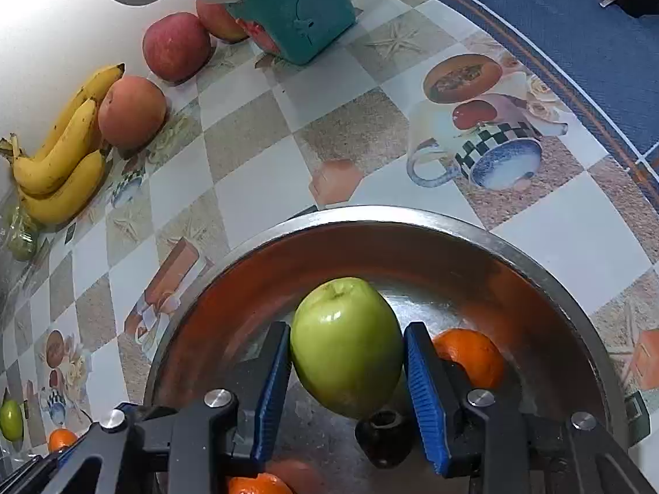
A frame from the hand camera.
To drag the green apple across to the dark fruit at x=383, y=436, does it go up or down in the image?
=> Down
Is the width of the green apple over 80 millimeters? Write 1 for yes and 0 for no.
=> 0
